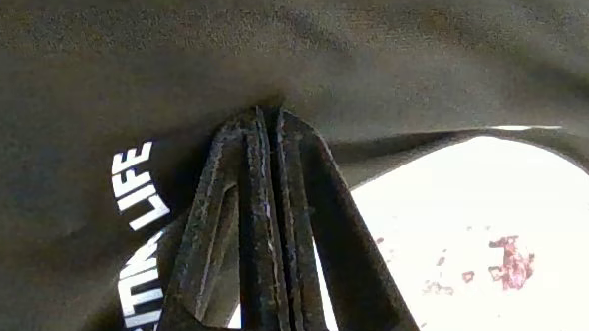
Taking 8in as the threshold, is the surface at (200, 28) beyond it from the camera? no
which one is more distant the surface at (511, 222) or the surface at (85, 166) Of the surface at (511, 222) and the surface at (85, 166), the one with the larger depth is the surface at (511, 222).
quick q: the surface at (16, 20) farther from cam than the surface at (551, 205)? no
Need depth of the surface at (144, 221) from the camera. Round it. The surface at (144, 221) sits 4in from the camera.
